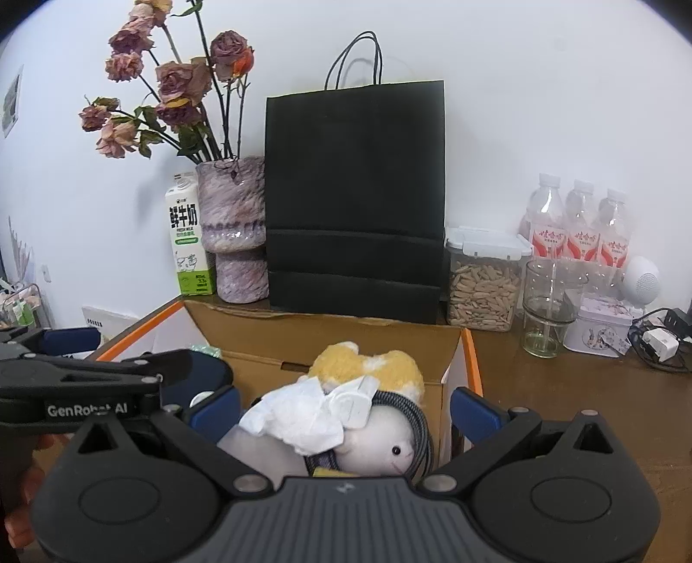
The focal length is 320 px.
By my estimate, point column 382, row 265 is 42 cm from the camera.
Ranking point column 491, row 305 and point column 172, row 193 by depth, the farther comes out as point column 172, row 193.
The distance between the camera and point column 528, row 66 comes out to 32 cm.
Along the camera's viewing axis, point column 131, row 425 is 7 cm out.
From the viewpoint of this photo, point column 177, row 107 is 31 cm away.
The range from the camera to point column 593, row 149 is 34 cm.
